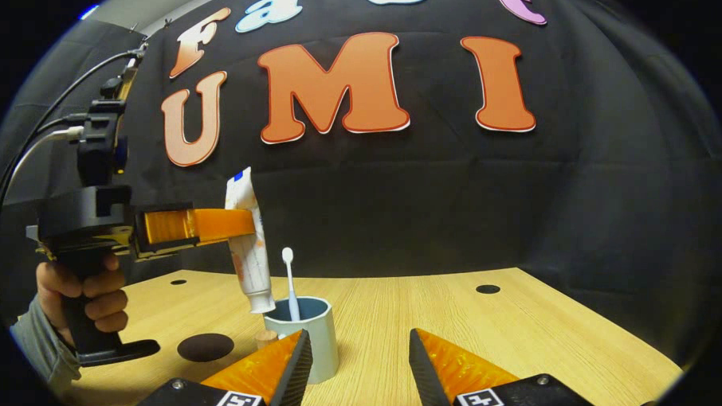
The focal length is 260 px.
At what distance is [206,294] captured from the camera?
0.47 meters

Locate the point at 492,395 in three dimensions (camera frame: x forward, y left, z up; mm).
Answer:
(55, -47, -74)

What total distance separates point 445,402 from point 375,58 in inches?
24.60

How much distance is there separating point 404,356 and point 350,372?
0.221ft

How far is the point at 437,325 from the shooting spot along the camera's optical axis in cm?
31.4

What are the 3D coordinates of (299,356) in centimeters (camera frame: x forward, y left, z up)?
(10.5, 3.2, -8.8)

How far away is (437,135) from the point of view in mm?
516

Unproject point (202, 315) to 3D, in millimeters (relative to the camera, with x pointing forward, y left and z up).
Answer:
(355, 290, -225)

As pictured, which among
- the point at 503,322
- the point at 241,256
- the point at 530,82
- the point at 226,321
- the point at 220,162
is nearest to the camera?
the point at 241,256

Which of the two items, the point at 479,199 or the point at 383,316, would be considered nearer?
the point at 383,316

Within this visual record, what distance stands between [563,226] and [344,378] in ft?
2.05

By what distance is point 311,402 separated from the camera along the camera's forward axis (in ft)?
0.53

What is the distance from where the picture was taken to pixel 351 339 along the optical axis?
295 millimetres

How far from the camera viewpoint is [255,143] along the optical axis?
0.57 m

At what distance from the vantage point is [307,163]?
1.858 ft

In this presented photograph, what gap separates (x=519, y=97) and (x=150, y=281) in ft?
3.68

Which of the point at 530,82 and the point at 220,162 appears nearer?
the point at 530,82

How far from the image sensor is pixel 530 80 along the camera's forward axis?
1.462ft

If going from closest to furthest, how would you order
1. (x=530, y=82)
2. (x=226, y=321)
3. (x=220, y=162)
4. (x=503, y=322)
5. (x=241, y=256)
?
(x=241, y=256)
(x=503, y=322)
(x=226, y=321)
(x=530, y=82)
(x=220, y=162)

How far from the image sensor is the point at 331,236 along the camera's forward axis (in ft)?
1.95

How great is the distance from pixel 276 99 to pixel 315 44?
18.4cm

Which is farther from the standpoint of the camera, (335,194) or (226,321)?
(335,194)

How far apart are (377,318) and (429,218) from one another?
286 mm
